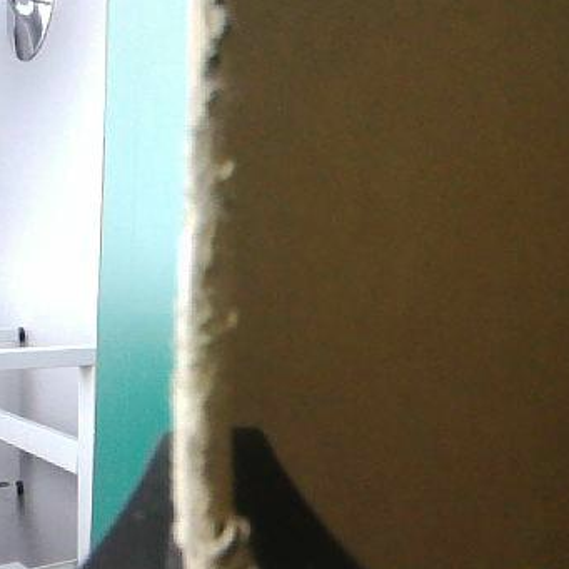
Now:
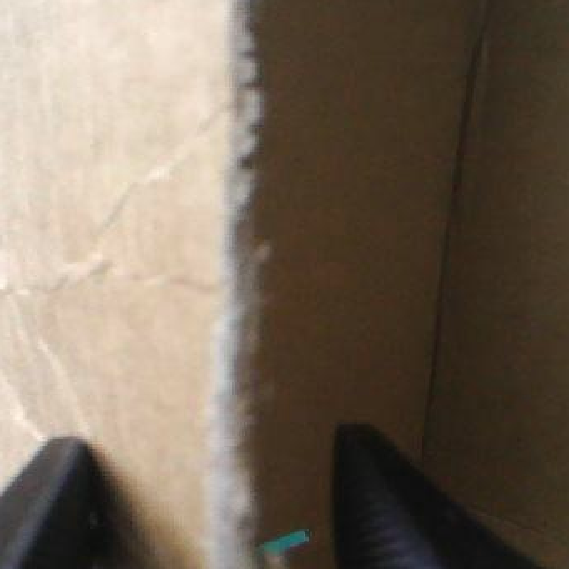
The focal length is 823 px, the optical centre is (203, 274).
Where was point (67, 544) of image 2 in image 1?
on the gripper
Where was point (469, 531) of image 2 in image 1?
on the gripper
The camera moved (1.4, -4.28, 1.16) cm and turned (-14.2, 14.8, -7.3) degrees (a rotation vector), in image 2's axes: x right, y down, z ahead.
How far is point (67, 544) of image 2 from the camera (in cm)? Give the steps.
Same point in image 1: it moves with the camera, so can't triangulate
Depth ≈ 10.0 cm
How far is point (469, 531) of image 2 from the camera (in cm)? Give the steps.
Same point in image 1: it moves with the camera, so can't triangulate
Depth ≈ 8.7 cm
